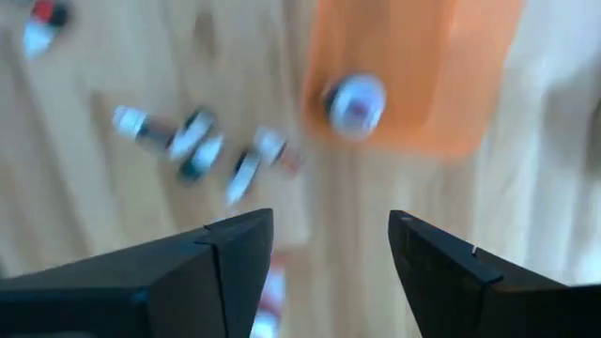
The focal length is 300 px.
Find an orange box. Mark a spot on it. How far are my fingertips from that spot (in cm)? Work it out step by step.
Where the fingertips would meet: at (336, 221), depth ≈ 10.9 cm
Orange box: at (413, 66), depth ≈ 24.9 cm
Ahead = object depth − fingertip depth = 24.9 − 10.9 = 14.0 cm
Right of the fingertips ≈ 7.7 cm
Down from the fingertips ≈ -10.4 cm
Straight-line distance = √(ahead² + right² + down²) = √(14.0² + 7.7² + (-10.4)²) = 19.1 cm
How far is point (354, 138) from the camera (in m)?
0.250
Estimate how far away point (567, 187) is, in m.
0.267
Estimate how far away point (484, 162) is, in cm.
26.1
